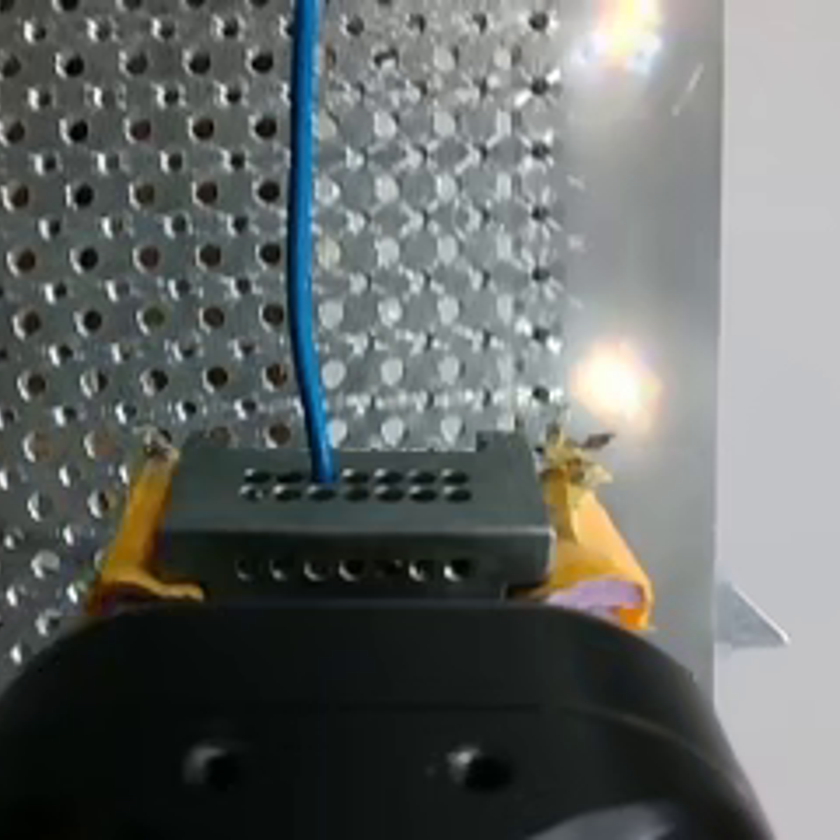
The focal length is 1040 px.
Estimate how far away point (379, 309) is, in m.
0.355
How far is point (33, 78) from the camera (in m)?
0.335
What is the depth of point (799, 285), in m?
0.370
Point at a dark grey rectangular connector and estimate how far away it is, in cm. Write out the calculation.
Pixel: (428, 523)
Edge pixels: (166, 516), (544, 516)
Size in pixels = 544 - 166 = 378 px
Actual size ~ 4.3 cm
Distance from the camera = focal length * actual size / size in pixels = 1040 * 4.3 / 378 = 11.8 cm
